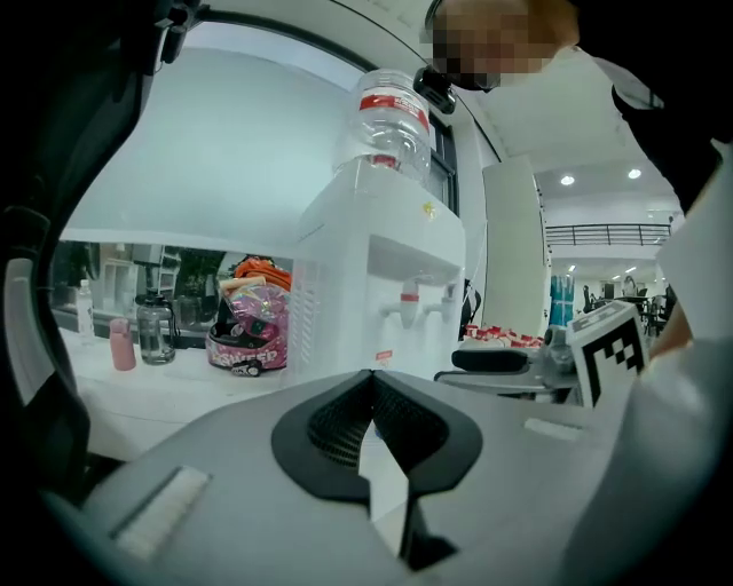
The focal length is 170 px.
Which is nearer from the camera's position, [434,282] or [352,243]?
[352,243]

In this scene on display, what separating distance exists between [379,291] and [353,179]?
0.148 metres

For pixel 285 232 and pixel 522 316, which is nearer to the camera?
pixel 285 232

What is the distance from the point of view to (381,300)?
0.804 feet

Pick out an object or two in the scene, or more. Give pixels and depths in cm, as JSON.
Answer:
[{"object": "helmet", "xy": [246, 345], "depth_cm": 39.7}]

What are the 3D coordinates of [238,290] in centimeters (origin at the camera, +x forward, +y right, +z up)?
(42.9, -37.4, 0.2)

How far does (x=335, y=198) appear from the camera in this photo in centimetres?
21.2

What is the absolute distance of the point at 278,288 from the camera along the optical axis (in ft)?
1.633

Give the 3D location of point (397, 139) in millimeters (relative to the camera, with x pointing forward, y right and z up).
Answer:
(274, 57, 301)

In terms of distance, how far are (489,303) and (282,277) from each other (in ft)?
4.287

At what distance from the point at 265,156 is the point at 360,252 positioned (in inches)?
33.13

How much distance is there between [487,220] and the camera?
3.757ft

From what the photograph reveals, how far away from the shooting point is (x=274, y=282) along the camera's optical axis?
0.551 m

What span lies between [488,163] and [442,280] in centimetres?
195.5

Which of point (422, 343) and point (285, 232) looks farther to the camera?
point (285, 232)

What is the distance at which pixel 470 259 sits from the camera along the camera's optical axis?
124.4 cm

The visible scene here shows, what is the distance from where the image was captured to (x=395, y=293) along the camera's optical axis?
0.260 meters

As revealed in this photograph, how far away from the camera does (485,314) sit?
1128 millimetres
